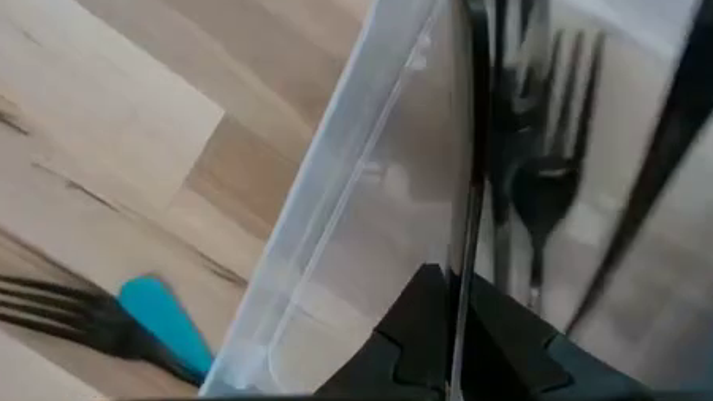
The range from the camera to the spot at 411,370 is 0.063 meters.
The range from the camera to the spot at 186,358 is 0.210 meters.
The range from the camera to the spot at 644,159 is 0.158 meters.
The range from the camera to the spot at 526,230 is 0.171 meters.
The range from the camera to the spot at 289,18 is 0.167 meters.
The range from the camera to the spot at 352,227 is 0.182 meters.
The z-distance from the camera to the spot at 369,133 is 0.173 meters.
